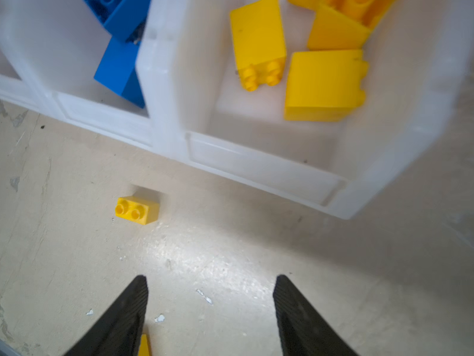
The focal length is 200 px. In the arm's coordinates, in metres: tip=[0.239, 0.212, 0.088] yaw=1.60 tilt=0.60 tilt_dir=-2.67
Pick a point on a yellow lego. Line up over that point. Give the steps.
Yellow lego: pixel (258, 39)
Spot straight below the gripper: (235, 245)
Error right in the image: about 0.024 m
Error up in the image: about 0.134 m
Image right, in the arm's axes = (cos(yaw), sin(yaw)) = (cos(1.60), sin(1.60)) = (-0.029, 1.000)
Image up, in the arm's axes = (-sin(yaw), cos(yaw)) = (-1.000, -0.029)
Move = error right * image right + error up * image up = 0.024 * (-0.029, 1.000) + 0.134 * (-1.000, -0.029) = (-0.135, 0.020) m
Goal = tip + move = (0.239, 0.212) + (-0.135, 0.020) = (0.104, 0.232) m
Distance to move = sqrt((-0.135)^2 + 0.020^2) = 0.136 m
Lined up before moving (within 0.02 m)? 0.136 >= 0.02, so no
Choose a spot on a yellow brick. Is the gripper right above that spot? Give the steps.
Yellow brick: pixel (136, 209)
Spot straight below the gripper: (235, 245)
Error right in the image: about -0.079 m
Error up in the image: about 0.028 m
Image right, in the arm's axes = (cos(yaw), sin(yaw)) = (cos(1.60), sin(1.60)) = (-0.029, 1.000)
Image up, in the arm's axes = (-sin(yaw), cos(yaw)) = (-1.000, -0.029)
Move = error right * image right + error up * image up = -0.079 * (-0.029, 1.000) + 0.028 * (-1.000, -0.029) = (-0.026, -0.080) m
Goal = tip + move = (0.239, 0.212) + (-0.026, -0.080) = (0.213, 0.132) m
Distance to move = sqrt((-0.026)^2 + (-0.080)^2) = 0.084 m
Lined up (within 0.02 m)? 0.084 >= 0.02, so no
